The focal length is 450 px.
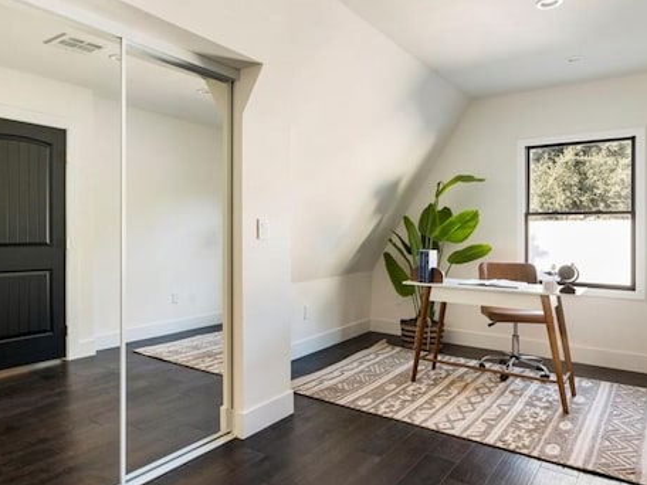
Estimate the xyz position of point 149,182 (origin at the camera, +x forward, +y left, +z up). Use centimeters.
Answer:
(307, 118, 41)

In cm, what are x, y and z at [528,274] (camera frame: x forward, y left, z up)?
(393, -179, -28)

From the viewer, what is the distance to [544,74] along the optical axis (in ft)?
12.8

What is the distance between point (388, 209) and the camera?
188 inches

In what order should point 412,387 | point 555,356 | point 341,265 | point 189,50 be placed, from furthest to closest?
point 341,265 → point 412,387 → point 555,356 → point 189,50

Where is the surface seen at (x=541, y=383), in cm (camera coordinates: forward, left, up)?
(354, -172, -111)

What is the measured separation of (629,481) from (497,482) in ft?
2.08

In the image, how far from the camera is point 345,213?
4.13 m

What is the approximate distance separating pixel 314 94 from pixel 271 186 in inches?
27.4

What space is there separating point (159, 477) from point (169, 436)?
424mm

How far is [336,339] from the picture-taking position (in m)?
4.87

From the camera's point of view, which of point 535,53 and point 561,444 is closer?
point 561,444

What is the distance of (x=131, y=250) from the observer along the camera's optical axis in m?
2.96

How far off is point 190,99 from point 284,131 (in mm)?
647

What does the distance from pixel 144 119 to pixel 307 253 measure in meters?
1.76

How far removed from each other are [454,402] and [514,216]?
214 centimetres

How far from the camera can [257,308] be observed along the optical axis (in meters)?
2.74

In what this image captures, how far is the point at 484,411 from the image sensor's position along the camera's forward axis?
300cm

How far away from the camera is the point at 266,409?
2777 millimetres

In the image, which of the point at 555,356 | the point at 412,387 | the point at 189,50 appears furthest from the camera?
the point at 412,387

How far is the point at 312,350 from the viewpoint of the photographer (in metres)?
4.52

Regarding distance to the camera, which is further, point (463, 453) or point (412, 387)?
point (412, 387)

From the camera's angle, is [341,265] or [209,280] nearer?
[209,280]
